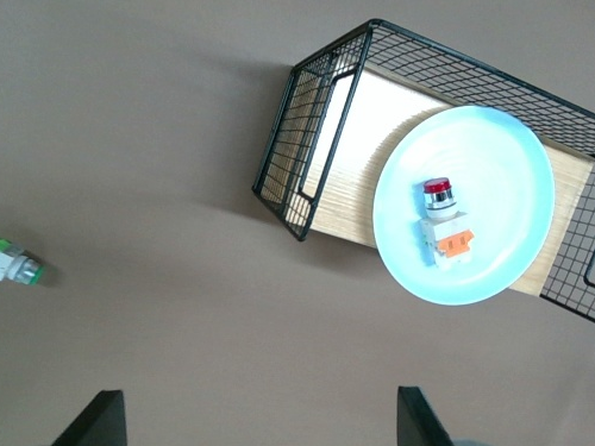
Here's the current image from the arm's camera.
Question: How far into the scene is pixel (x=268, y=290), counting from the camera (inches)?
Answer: Roughly 23.0 in.

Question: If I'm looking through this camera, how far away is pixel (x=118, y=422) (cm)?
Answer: Roughly 14.5 cm.

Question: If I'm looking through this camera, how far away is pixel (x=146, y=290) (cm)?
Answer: Roughly 55.2 cm.

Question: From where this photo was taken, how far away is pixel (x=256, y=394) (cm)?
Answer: Roughly 61.2 cm.

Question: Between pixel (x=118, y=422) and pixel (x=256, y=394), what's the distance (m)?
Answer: Roughly 0.495 m.

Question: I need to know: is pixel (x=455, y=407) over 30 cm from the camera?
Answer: Yes.

